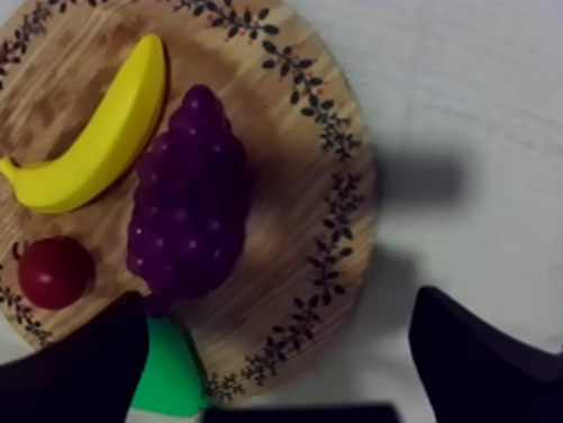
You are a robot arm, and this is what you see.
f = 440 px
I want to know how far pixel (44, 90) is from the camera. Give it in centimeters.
Approximately 26.7 centimeters

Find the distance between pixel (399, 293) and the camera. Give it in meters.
Approximately 0.269 meters

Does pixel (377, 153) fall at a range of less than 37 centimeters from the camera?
Yes

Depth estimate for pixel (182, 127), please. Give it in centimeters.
Approximately 22.2 centimeters

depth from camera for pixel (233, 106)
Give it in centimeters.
Approximately 25.4 centimeters

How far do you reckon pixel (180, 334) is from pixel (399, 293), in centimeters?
Approximately 14.5 centimeters

